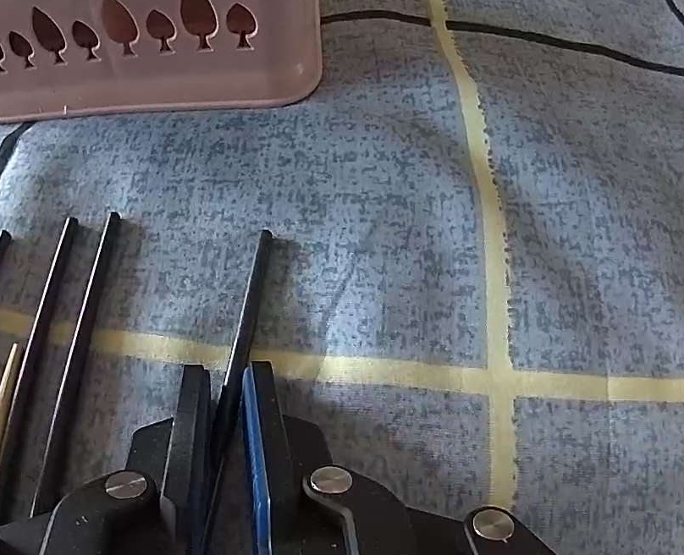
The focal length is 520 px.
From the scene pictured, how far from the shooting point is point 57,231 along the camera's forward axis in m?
0.14

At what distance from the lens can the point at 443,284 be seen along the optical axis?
5.55 inches

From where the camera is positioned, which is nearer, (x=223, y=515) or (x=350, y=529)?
(x=350, y=529)

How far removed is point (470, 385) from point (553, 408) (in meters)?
0.02

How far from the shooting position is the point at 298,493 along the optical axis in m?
0.08

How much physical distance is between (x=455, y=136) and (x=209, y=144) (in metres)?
0.08

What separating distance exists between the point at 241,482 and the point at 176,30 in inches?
5.53

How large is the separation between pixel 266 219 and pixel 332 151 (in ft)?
0.11

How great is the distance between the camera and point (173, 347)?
0.425 feet

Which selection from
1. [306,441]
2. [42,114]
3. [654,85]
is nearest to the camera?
[306,441]

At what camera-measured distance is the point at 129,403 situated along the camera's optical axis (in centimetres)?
12.1

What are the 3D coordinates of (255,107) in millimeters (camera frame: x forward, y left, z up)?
(174, 29, 60)

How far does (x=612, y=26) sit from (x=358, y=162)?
0.17 meters

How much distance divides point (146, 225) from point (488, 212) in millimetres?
103

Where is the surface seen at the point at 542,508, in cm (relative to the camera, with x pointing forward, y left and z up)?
(11.3, -5.2, -5.6)

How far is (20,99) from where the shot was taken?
0.552ft

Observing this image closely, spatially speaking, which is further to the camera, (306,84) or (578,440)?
(306,84)

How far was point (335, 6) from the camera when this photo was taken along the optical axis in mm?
209

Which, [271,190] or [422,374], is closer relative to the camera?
[422,374]

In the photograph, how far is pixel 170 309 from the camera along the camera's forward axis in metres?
0.14

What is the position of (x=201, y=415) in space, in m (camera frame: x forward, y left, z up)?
(0.095, 0.026, -0.027)

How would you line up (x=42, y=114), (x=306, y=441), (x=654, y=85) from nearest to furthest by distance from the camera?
(x=306, y=441) < (x=42, y=114) < (x=654, y=85)

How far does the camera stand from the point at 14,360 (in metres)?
0.12
